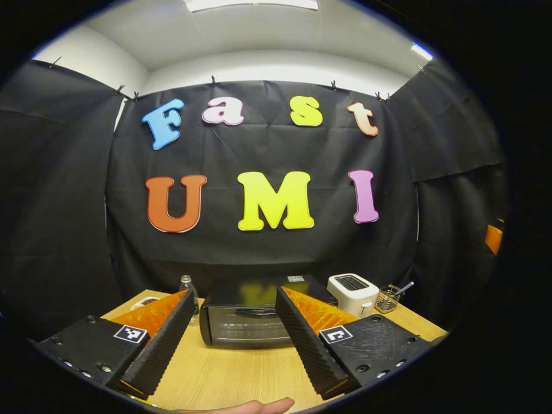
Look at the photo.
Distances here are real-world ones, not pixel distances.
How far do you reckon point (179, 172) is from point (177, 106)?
495mm
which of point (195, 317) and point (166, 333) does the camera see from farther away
point (195, 317)
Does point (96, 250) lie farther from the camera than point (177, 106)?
no
